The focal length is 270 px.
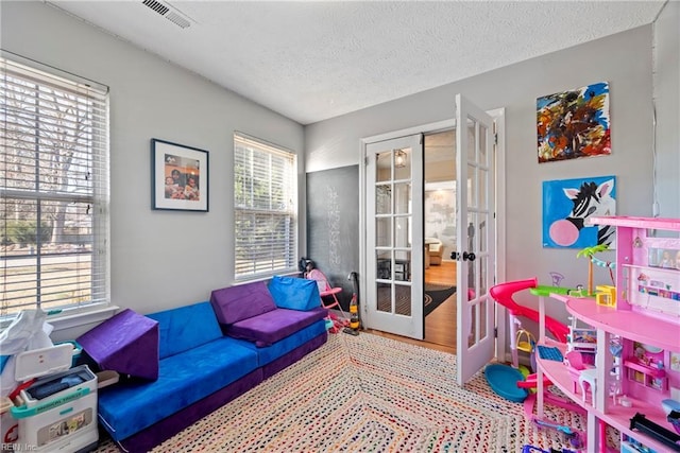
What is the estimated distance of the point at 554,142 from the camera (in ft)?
7.55

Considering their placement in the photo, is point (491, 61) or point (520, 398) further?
point (491, 61)

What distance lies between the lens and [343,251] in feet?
11.6

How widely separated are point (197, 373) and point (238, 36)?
8.03ft

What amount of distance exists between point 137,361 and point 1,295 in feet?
2.87

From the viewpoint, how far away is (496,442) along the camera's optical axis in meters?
1.58

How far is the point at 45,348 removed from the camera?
1.47 metres

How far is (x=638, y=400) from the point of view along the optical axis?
50.3 inches

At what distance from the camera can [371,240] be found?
131 inches

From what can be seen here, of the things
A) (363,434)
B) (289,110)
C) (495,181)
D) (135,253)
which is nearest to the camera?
(363,434)

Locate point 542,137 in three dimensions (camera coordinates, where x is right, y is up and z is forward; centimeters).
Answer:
(175, 77, 236)

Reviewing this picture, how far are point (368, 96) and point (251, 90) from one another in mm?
1269

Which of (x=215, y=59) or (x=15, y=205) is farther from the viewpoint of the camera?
(x=215, y=59)

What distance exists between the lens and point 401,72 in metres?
2.59

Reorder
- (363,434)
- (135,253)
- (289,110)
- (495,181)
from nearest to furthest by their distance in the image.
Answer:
(363,434)
(135,253)
(495,181)
(289,110)

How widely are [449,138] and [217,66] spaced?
141 inches

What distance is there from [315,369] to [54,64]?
2931mm

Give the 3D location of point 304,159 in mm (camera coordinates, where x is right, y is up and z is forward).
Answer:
(-509, 957, 3898)

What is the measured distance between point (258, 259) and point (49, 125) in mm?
2044

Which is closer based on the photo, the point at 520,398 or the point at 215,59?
the point at 520,398

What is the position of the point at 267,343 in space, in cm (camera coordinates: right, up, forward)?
(-61, -97, 227)

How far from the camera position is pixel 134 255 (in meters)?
2.15

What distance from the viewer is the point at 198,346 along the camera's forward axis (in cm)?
228
